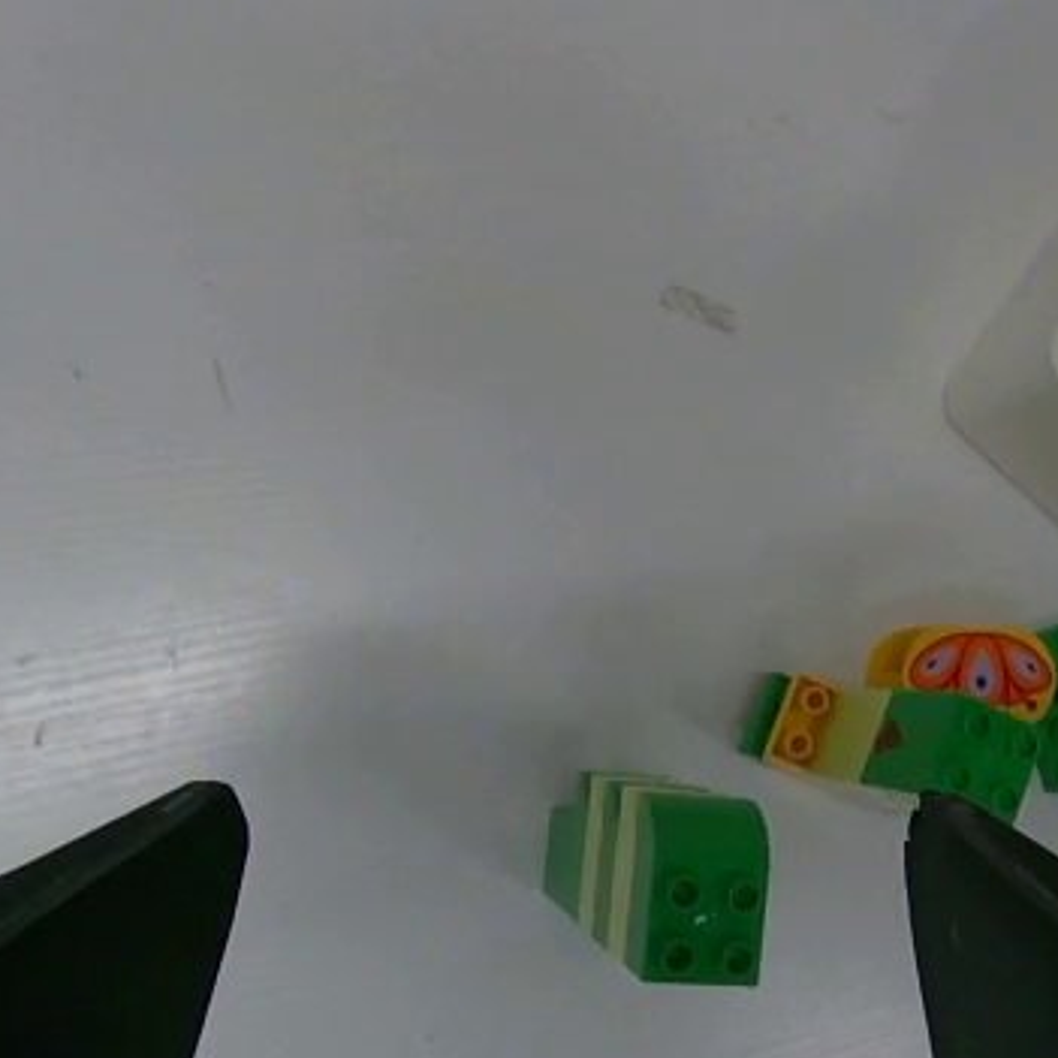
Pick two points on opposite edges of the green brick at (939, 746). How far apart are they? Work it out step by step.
Actual size ~ 4.5 cm
Edges: (880, 730), (1032, 771)
Size in the image = sqrt((1032 - 880)**2 + (771 - 730)**2) = 157 px
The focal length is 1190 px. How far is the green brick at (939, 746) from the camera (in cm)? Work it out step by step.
Depth = focal length * actual size / size in the image = 1190 * 4.5 / 157 = 34.1 cm
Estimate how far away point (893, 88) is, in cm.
46.3
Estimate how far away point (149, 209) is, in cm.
39.5
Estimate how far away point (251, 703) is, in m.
0.403
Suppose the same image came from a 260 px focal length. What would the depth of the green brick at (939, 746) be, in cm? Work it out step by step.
Depth = focal length * actual size / size in the image = 260 * 4.5 / 157 = 7.5 cm
